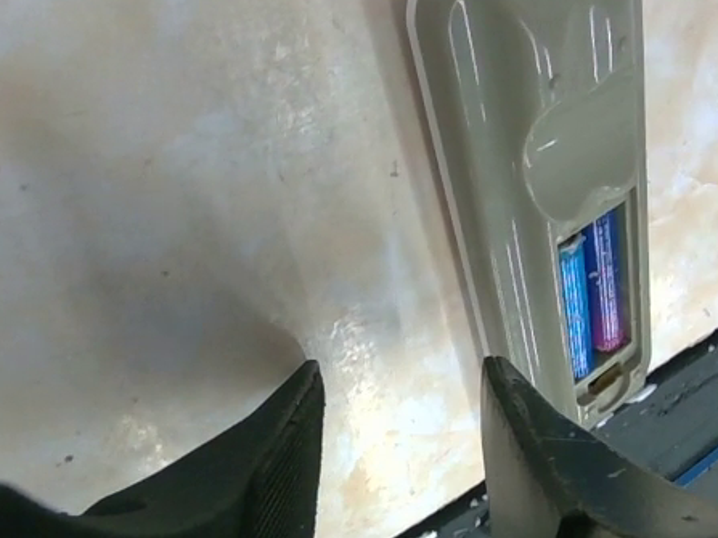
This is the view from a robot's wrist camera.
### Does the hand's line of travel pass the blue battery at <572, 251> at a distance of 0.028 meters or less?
No

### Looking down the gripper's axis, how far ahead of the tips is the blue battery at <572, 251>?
0.9 inches ahead.

